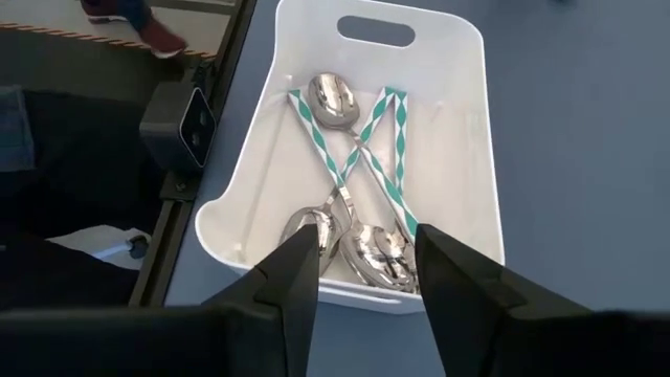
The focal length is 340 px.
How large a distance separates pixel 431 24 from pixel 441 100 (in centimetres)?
6.6

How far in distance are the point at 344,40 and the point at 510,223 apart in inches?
7.23

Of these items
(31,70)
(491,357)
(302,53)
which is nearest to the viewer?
(491,357)

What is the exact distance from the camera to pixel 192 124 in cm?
21.9

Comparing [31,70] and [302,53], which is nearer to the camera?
[302,53]

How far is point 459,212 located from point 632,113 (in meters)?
0.213

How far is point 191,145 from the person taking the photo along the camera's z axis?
219 millimetres

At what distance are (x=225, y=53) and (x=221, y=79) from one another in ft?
0.111

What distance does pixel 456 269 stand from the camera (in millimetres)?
78

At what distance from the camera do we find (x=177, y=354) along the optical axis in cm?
3.6

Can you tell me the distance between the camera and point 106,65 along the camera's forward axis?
1.251 m

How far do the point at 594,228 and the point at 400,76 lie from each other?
18.6 centimetres

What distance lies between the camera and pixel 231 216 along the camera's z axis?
19.7cm

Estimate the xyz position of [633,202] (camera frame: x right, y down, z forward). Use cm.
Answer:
(23.6, 1.1, 26.5)

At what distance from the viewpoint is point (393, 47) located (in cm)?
25.8

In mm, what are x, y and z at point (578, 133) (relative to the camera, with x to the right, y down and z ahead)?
(214, -48, 296)

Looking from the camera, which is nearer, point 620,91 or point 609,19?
point 620,91

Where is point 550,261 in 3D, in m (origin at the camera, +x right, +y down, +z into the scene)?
(0.152, 0.051, 0.238)

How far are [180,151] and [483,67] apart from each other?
0.200 metres

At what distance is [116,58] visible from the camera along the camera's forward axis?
127.2cm

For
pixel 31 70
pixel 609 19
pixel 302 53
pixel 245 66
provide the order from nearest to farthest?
pixel 302 53, pixel 245 66, pixel 609 19, pixel 31 70

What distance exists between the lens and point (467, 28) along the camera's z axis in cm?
23.0

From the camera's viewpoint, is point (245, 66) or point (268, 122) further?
point (245, 66)
